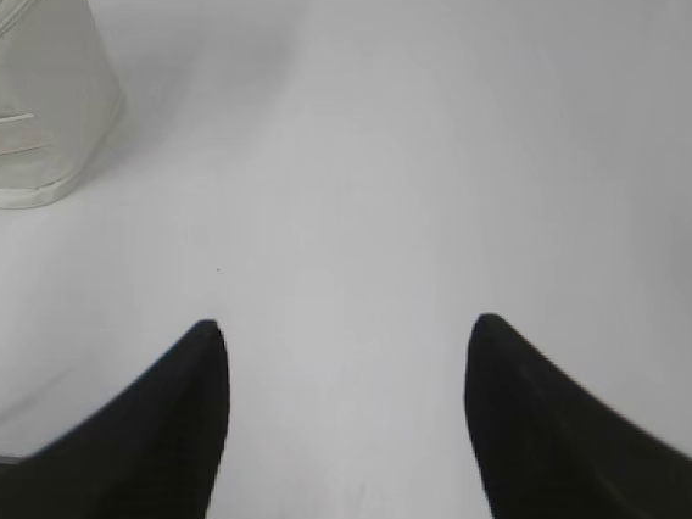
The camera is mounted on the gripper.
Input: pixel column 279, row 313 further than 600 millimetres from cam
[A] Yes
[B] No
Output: [B] No
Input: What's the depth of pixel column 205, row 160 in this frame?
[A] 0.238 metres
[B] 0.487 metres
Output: [B] 0.487 metres
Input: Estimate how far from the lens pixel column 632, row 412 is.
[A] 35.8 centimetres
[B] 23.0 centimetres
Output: [A] 35.8 centimetres
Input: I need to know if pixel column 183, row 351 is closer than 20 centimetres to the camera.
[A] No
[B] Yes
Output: [B] Yes
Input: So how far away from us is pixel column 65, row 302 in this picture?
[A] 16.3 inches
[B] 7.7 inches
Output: [A] 16.3 inches
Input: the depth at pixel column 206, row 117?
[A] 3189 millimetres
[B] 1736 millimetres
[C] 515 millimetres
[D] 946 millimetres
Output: [C] 515 millimetres
